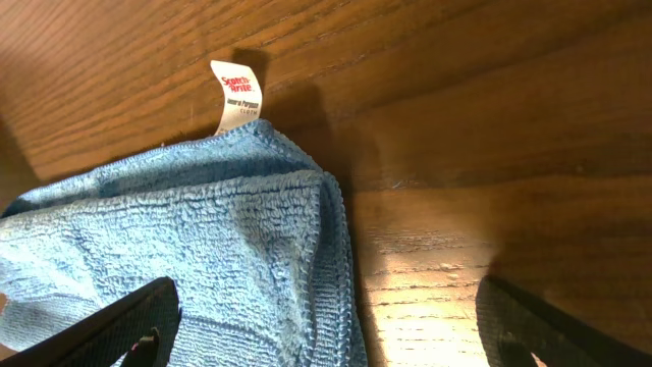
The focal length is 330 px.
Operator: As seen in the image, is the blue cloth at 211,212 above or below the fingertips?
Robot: In the image, the blue cloth at 211,212 is above the fingertips.
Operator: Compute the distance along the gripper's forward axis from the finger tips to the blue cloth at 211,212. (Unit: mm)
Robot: Measured along the approach axis, the fingertips are short of the blue cloth at 211,212 by 33 mm.
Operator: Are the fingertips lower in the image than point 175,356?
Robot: No.
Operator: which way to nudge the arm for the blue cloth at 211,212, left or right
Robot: To line up with the blue cloth at 211,212, the gripper must shift left.
